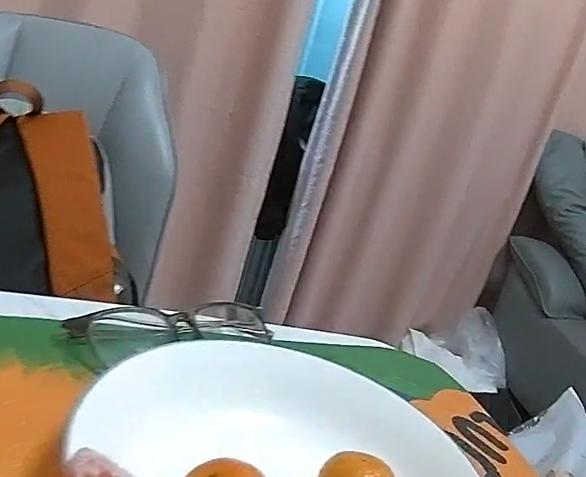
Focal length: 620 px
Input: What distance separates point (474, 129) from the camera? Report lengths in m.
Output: The camera is 1.754m from point (474, 129).
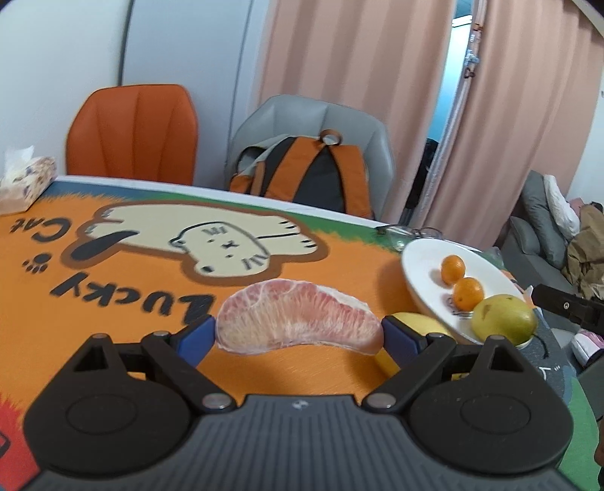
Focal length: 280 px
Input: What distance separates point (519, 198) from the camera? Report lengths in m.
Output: The camera is 1.590m from point (519, 198).
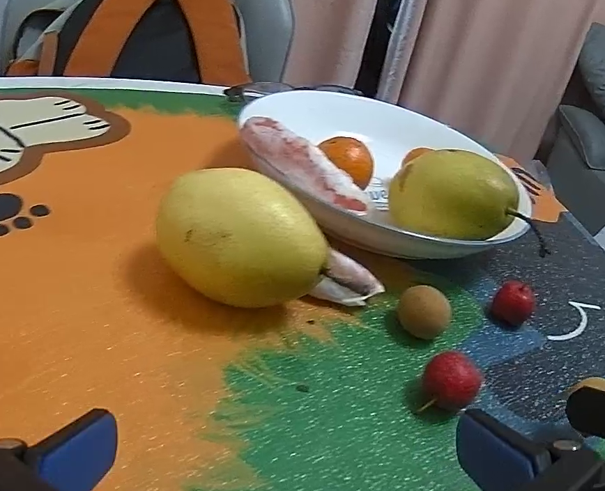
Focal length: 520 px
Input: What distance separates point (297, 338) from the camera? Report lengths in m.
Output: The camera is 0.238m from point (297, 338).
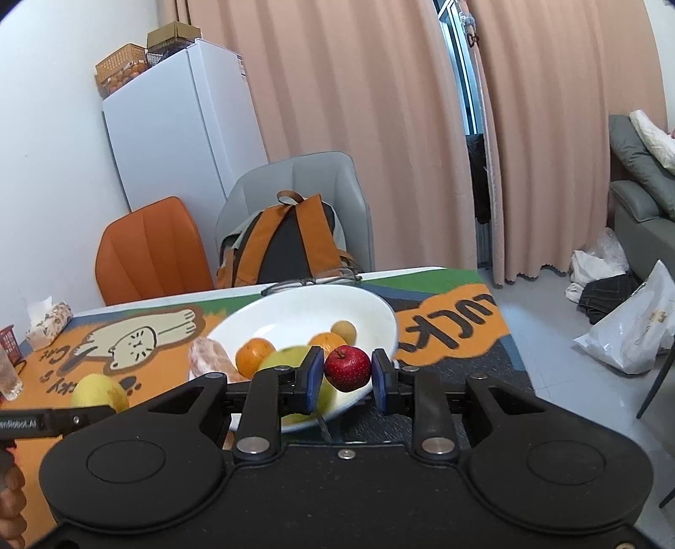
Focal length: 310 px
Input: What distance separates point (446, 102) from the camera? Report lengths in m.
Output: The camera is 1.207m from point (446, 102).
